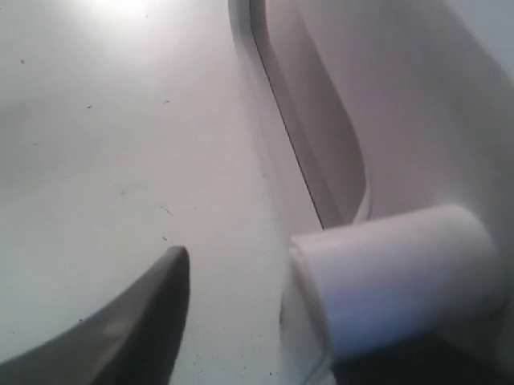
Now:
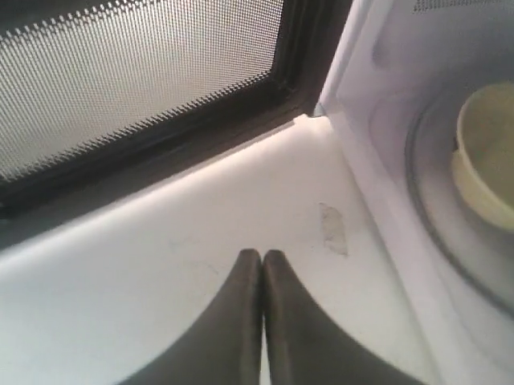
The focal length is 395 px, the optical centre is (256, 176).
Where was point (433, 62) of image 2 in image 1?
out of view
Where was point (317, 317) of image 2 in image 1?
on the gripper
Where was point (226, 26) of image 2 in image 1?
out of view
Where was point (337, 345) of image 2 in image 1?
on the gripper
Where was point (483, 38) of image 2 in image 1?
out of view
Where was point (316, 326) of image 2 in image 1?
on the gripper
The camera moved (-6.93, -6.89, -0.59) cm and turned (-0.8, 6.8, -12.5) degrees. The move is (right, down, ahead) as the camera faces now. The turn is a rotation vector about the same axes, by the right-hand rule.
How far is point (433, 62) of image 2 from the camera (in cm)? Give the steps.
Same point in image 1: out of view, so can't triangulate
Estimated depth ≈ 37.9 cm
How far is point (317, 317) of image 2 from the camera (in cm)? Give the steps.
Same point in image 1: it moves with the camera, so can't triangulate
Estimated depth ≈ 7.9 cm
